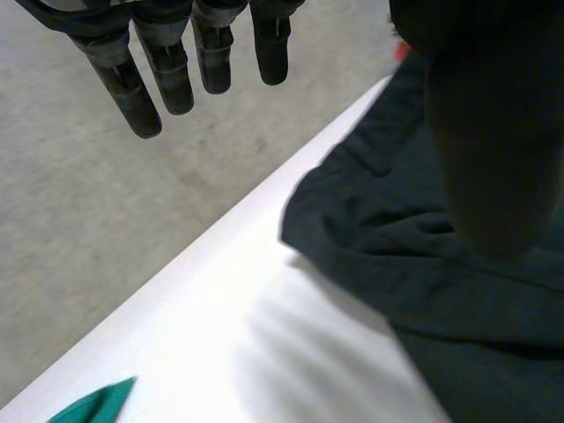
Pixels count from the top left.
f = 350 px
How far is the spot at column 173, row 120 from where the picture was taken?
Approximately 67.8 cm
